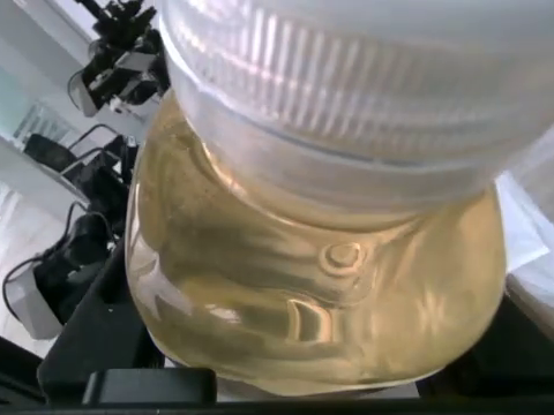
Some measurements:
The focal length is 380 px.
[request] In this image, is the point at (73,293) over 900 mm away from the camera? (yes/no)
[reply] No.
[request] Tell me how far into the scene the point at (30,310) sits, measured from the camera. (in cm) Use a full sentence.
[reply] The point at (30,310) is at a depth of 55.5 cm.
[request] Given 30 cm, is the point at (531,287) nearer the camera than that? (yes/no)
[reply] No.
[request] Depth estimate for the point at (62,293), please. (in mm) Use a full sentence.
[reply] The camera sees the point at (62,293) at a depth of 574 mm.
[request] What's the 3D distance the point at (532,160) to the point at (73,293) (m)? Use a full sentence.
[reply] As the crow flies, the point at (532,160) to the point at (73,293) is 0.665 m.
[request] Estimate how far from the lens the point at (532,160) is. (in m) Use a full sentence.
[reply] The point at (532,160) sits 0.477 m from the camera.
